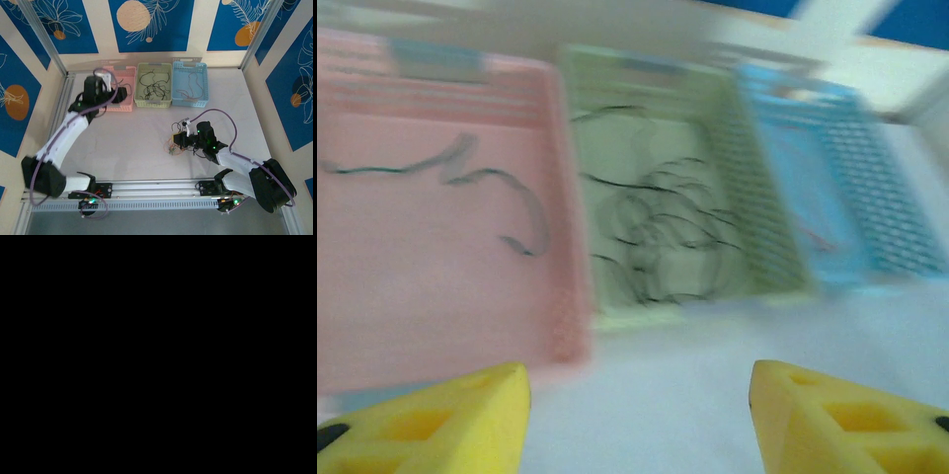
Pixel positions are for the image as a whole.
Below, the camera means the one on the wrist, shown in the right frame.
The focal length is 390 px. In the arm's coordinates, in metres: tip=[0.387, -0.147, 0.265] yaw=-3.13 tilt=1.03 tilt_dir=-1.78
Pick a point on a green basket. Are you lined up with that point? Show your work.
Green basket: at (604, 316)
Where the gripper would land, going straight down: (529, 443)
Offset right in the image: about 0.034 m
Offset up in the image: about 0.077 m
Image right, in the arm's axes = (cos(yaw), sin(yaw)) = (cos(-3.13), sin(-3.13)) = (-1.000, -0.012)
Image up, in the arm's axes = (-sin(yaw), cos(yaw)) = (0.012, -1.000)
Move = offset right * image right + offset up * image up = 0.034 * (-1.000, -0.012) + 0.077 * (0.012, -1.000) = (-0.033, -0.077) m
New position = tip + move = (0.387, -0.147) + (-0.033, -0.077) = (0.354, -0.224) m
Length of the move = sqrt((-0.033)^2 + (-0.077)^2) = 0.084 m
Lined up (within 0.02 m)? 0.084 >= 0.02, so no
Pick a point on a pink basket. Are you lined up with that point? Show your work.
Pink basket: at (565, 297)
Where the gripper would land, going straight down: (529, 443)
Offset right in the image: about 0.010 m
Offset up in the image: about 0.101 m
Image right, in the arm's axes = (cos(yaw), sin(yaw)) = (cos(-3.13), sin(-3.13)) = (-1.000, -0.012)
Image up, in the arm's axes = (-sin(yaw), cos(yaw)) = (0.012, -1.000)
Move = offset right * image right + offset up * image up = 0.010 * (-1.000, -0.012) + 0.101 * (0.012, -1.000) = (-0.009, -0.101) m
New position = tip + move = (0.387, -0.147) + (-0.009, -0.101) = (0.378, -0.248) m
Length of the move = sqrt((-0.009)^2 + (-0.101)^2) = 0.101 m
Lined up (within 0.02 m)? 0.101 >= 0.02, so no
